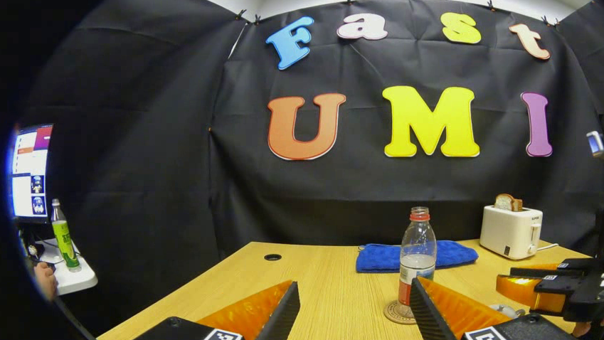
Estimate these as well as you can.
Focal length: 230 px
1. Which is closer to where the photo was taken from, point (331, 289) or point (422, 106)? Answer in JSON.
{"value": "point (331, 289)"}
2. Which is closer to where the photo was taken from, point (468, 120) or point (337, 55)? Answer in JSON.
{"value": "point (468, 120)"}
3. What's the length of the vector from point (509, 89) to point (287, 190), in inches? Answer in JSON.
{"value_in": 37.9}
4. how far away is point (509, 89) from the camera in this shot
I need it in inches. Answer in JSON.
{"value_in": 21.3}
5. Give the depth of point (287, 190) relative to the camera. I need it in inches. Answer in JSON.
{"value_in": 30.2}
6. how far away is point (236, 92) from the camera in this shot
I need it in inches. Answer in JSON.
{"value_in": 34.0}
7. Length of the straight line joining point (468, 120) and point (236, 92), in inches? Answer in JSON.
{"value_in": 35.5}
